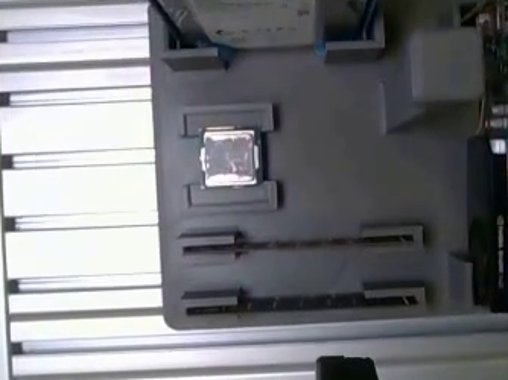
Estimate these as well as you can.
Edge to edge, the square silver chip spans 34 mm.
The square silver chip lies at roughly 359 mm from the camera.
